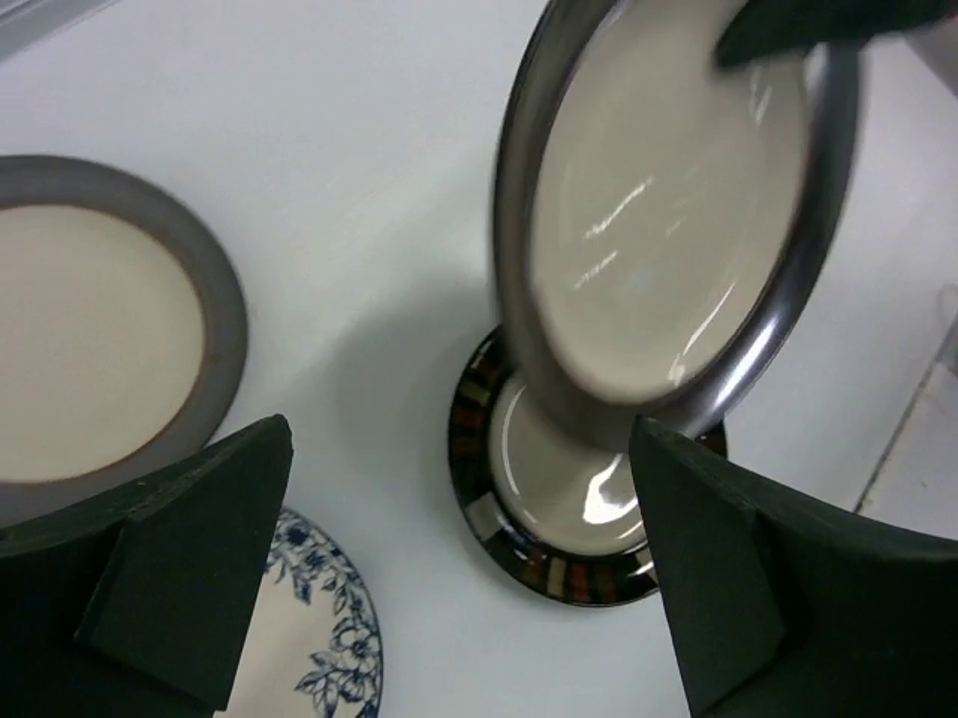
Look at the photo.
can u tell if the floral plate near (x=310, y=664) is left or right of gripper left
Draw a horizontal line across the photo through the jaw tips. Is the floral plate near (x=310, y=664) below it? yes
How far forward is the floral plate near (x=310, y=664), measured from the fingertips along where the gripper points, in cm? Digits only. 0.5
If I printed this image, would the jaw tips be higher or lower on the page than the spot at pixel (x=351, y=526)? higher
